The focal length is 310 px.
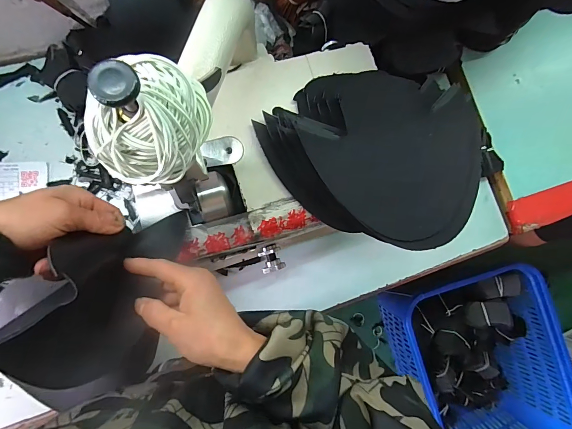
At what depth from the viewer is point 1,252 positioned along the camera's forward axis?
0.227m

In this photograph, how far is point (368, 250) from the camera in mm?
553

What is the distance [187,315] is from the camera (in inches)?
10.68

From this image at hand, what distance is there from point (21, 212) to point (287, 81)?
307 millimetres

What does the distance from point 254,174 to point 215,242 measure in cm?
9.4

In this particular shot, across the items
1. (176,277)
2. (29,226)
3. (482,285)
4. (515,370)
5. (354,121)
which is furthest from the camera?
(515,370)

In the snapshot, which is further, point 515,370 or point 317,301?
point 515,370

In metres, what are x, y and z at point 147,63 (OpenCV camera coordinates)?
(-0.078, -0.085, 0.175)

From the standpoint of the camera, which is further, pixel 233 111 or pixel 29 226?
pixel 233 111

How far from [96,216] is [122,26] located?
0.294m

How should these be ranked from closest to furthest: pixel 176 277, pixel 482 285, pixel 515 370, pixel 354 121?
pixel 176 277
pixel 354 121
pixel 482 285
pixel 515 370

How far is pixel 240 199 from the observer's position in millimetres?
376

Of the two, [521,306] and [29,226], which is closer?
[29,226]

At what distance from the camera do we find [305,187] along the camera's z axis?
369 millimetres

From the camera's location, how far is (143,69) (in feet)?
0.566

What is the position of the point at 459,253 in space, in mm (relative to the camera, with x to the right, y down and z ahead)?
(310, 70, 567)

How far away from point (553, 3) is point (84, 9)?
0.650m

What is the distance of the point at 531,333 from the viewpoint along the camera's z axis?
1139mm

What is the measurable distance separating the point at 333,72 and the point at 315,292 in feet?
1.092

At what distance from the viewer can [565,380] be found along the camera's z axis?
3.447 ft

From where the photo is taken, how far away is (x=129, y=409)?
26.4 centimetres

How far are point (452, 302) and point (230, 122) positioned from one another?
1.030 m

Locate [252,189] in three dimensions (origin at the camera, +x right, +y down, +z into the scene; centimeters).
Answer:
(-4.0, -3.1, 37.7)
